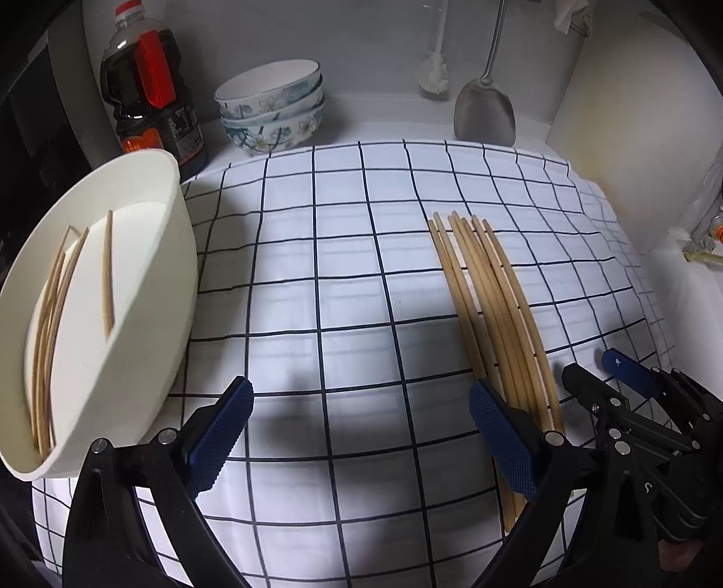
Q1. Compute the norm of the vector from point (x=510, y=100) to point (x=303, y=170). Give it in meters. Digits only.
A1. 0.362

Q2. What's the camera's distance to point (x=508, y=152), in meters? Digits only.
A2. 0.259

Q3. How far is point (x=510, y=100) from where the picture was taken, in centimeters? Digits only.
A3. 30.7

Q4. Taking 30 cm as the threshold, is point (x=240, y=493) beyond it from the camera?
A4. No

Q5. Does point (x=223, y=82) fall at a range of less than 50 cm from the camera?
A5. Yes

